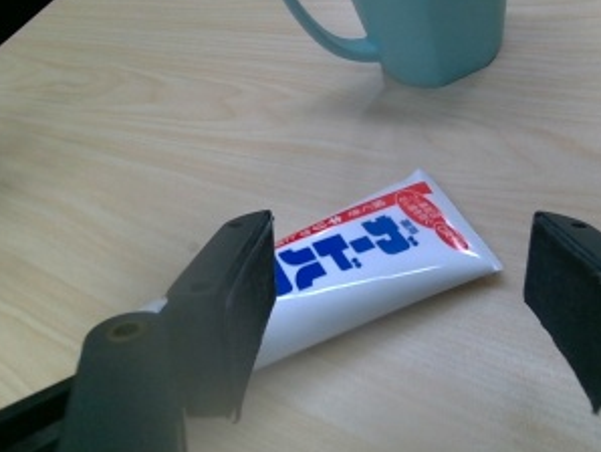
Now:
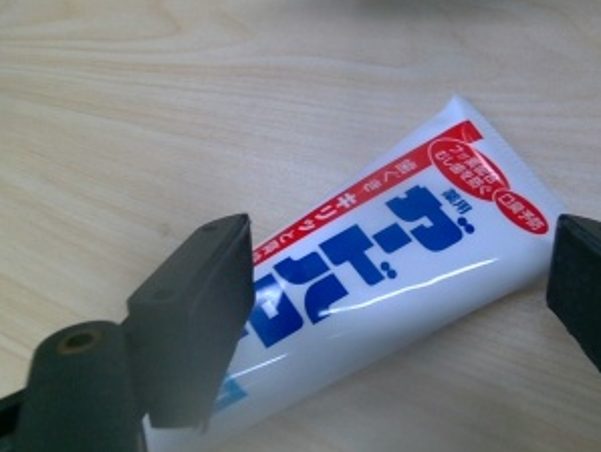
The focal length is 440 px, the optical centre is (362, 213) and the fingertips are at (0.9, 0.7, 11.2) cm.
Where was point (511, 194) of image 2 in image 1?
[445, 226]
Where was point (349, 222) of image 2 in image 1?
[334, 232]
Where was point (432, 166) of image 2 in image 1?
[396, 205]
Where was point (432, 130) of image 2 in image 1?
[400, 185]
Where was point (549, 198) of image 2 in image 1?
[472, 233]
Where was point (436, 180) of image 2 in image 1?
[397, 213]
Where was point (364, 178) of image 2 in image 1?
[349, 208]
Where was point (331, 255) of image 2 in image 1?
[319, 250]
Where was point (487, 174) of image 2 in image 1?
[431, 213]
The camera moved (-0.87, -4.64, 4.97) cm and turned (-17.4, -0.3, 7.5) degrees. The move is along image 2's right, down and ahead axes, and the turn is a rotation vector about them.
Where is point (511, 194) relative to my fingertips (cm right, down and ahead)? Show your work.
In image 1: (445, 226)
Lens distortion: small
With the camera's turn undone = (445, 226) rotated by (17.4, 0.3, -7.5) degrees = (443, 78)
Shift in y = 78 − 194 = -116 px
Pixels from centre = 78 − 213 = -135 px
Depth = (focal length × move down − pixels from centre × move ahead) ÷ shift = (440 × (-4.64) − (-135) × 4.97) ÷ (-116) = (-2041.6 − (-670.95)) ÷ (-116) = -1370.65 ÷ (-116) = 11.8 cm
Right of the camera = (x − centre x) × depth ÷ focal length = (511 − 362) × 11.8 ÷ 440 = 4.0 cm
Down from the camera = (y − centre y) × depth ÷ focal length = (194 − 213) × 11.8 ÷ 440 = -0.5 cm
From the fingertips = (right, down, depth) − fingertips = (4.0, -0.5, 11.8) − (0.9, 0.7, 11.2) = (3.1, -1.2, 0.6) cm
Would the fingertips close on that exact spot? maybe
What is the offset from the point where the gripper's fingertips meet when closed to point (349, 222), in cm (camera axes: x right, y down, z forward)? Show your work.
In image 1: (334, 232)
Lens distortion: small
With the camera's turn undone = (334, 232) rotated by (17.4, 0.3, -7.5) degrees = (329, 100)
Shift in y = 100 − 222 = -122 px
Pixels from centre = 100 − 213 = -113 px
Depth = (focal length × move down − pixels from centre × move ahead) ÷ shift = (440 × (-4.64) − (-113) × 4.97) ÷ (-122) = (-2041.6 − (-561.61)) ÷ (-122) = -1479.99 ÷ (-122) = 12.1 cm
Right of the camera = (x − centre x) × depth ÷ focal length = (349 − 362) × 12.1 ÷ 440 = -0.4 cm
Down from the camera = (y − centre y) × depth ÷ focal length = (222 − 213) × 12.1 ÷ 440 = 0.2 cm
From the fingertips = (right, down, depth) − fingertips = (-0.4, 0.2, 12.1) − (0.9, 0.7, 11.2) = (-1.3, -0.5, 0.9) cm
Would the fingertips close on that exact spot? maybe
